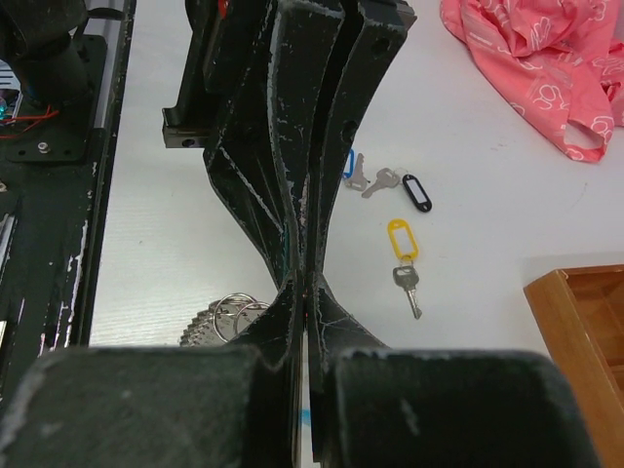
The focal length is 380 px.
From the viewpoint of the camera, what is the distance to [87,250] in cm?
33.7

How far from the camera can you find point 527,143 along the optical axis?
48.8cm

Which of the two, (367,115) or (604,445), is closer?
(604,445)

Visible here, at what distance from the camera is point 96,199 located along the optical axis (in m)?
0.363

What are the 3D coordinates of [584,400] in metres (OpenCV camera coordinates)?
(0.228, 0.138, 0.315)

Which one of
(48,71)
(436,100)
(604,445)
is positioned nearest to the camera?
(604,445)

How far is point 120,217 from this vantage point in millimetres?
358

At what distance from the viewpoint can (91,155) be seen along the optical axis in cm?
38.5

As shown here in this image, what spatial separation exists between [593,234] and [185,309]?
0.446 meters

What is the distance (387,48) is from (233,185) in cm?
9.2

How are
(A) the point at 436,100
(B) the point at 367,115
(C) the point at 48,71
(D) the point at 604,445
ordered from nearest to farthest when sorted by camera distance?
(D) the point at 604,445 → (C) the point at 48,71 → (B) the point at 367,115 → (A) the point at 436,100

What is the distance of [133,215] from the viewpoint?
361 millimetres

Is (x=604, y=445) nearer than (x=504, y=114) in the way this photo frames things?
Yes

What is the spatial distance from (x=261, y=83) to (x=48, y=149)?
0.334 meters

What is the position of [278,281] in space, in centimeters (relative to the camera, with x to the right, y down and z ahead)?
(-1.5, 2.1, 17.2)

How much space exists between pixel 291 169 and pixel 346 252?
23.8 cm

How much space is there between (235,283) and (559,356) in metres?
0.298

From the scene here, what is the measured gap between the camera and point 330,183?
0.512 feet

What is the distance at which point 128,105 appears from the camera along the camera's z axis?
16.81 inches

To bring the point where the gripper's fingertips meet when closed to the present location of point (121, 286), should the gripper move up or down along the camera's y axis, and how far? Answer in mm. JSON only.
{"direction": "down", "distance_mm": 27}

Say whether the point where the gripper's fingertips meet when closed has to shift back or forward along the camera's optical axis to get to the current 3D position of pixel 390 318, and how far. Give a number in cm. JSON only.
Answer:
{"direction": "forward", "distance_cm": 19.6}

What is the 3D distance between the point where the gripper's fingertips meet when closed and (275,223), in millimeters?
31

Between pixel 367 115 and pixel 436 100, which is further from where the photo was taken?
pixel 436 100

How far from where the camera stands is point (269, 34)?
121mm

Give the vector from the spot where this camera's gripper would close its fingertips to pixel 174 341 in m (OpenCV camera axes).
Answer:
(-0.111, 0.070, 0.161)

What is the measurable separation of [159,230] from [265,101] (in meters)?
0.249

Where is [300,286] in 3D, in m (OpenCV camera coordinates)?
(-0.004, 0.017, 0.124)
